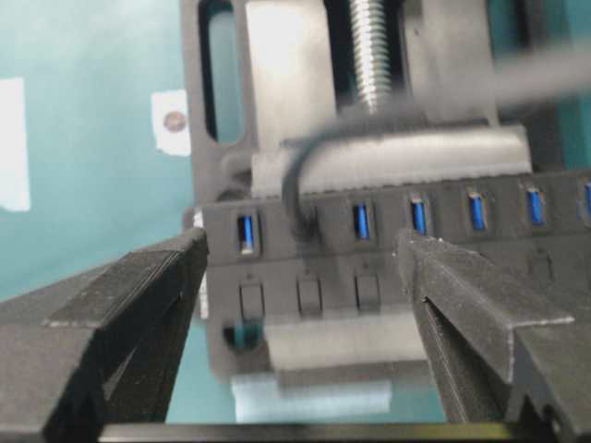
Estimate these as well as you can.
Question: What is the true 3D distance from the spot at pixel column 479, row 62 to the spot at pixel column 132, row 128? Round it. Reply in plain English.
Answer: The direct distance between the spot at pixel column 479, row 62 and the spot at pixel column 132, row 128 works out to 16 cm.

Question: How far away from the viewer does the spot at pixel column 543, row 43 sit? Round it. Reply in plain English.
Answer: The depth of the spot at pixel column 543, row 43 is 26 cm.

Question: Which is at less depth: the spot at pixel column 497, row 149 or the spot at pixel column 440, row 246? Reply in plain English.
Answer: Comparing the spot at pixel column 497, row 149 and the spot at pixel column 440, row 246, the smaller distance from the camera belongs to the spot at pixel column 440, row 246.

Question: If I'm looking through this camera, how far away is the spot at pixel column 323, row 308? Round it. Reply in plain English.
Answer: The depth at the spot at pixel column 323, row 308 is 21 cm.

Question: Need depth of the spot at pixel column 479, row 62 from the camera. Round it. Reply in plain English.
Answer: From the viewpoint of this photo, the spot at pixel column 479, row 62 is 24 cm away.

Question: Roughly how far is the spot at pixel column 543, row 43 from the spot at pixel column 254, row 26 in the actual scene? Round it. Reply in plain English.
Answer: The segment joining the spot at pixel column 543, row 43 and the spot at pixel column 254, row 26 has a length of 13 cm.

Question: Is the separation between the spot at pixel column 132, row 128 and the camera under 18 cm?
Answer: no

Question: What depth would a depth sensor at the camera report for the spot at pixel column 254, row 26? Round it. Reply in plain English.
Answer: Looking through the camera, the spot at pixel column 254, row 26 is about 25 cm away.

